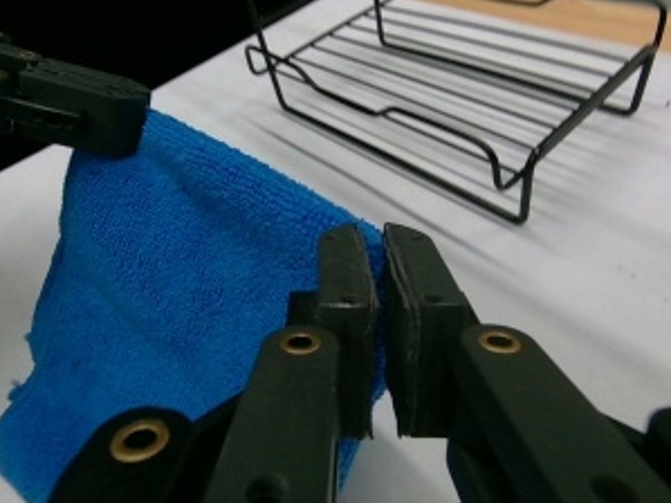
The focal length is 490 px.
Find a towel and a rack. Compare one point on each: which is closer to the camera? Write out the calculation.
Towel: pixel (191, 227), depth ≈ 16.7 cm
Rack: pixel (456, 93), depth ≈ 32.9 cm
Depths: 16.7 < 32.9
Closer: towel
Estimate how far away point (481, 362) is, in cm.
6.3
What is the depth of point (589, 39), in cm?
34.1
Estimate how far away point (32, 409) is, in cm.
19.0
